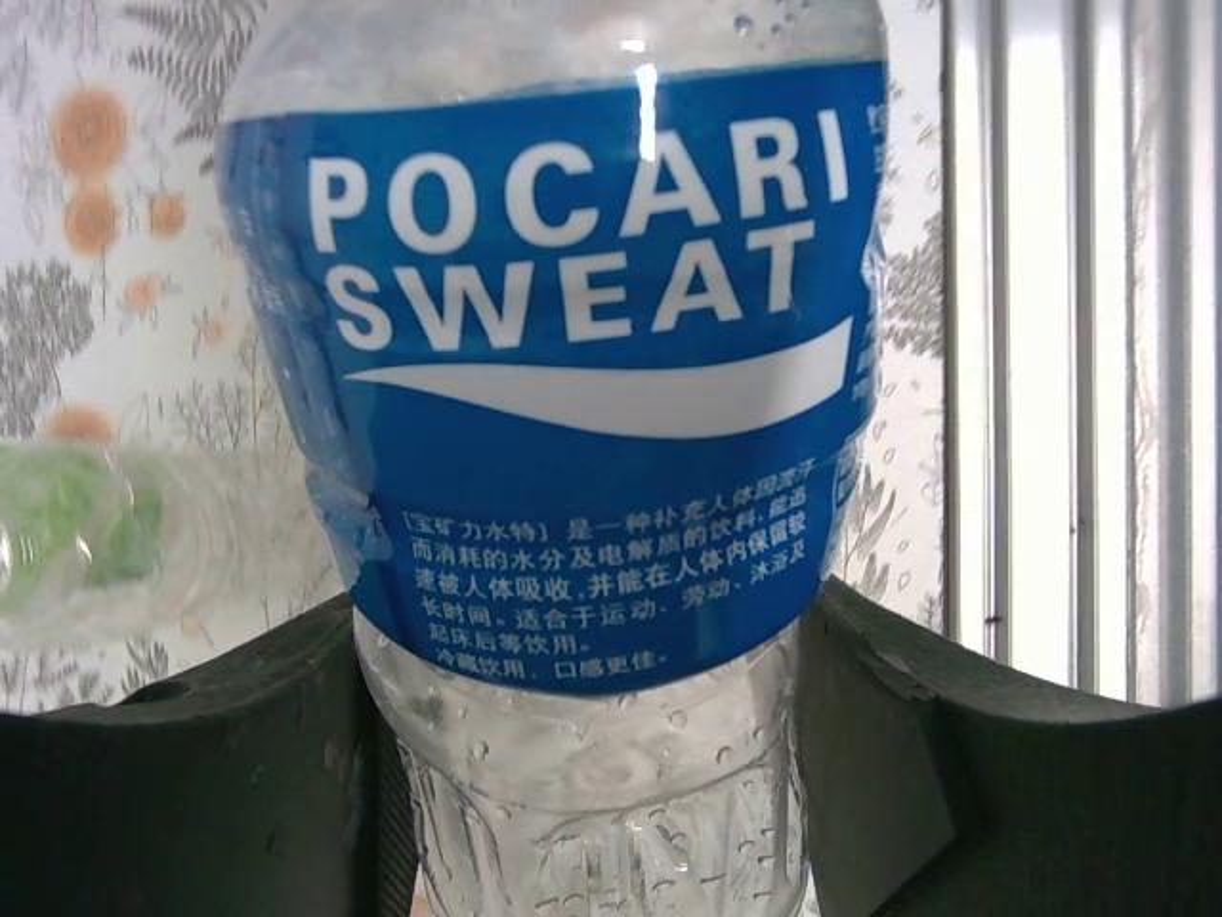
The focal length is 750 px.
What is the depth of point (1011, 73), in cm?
27.6
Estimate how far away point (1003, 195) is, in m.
0.277
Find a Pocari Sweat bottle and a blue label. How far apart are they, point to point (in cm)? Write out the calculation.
Pocari Sweat bottle: pixel (558, 237), depth ≈ 5.1 cm
Blue label: pixel (566, 323), depth ≈ 5.3 cm
Offset in the image plane ≈ 0.6 cm
Depth offset = 5.3 - 5.1 = 0.2 cm
Distance = √(offset in the image plane² + depth offset²) = √(0.6² + 0.2²) = 0.6 cm
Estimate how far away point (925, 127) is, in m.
0.281
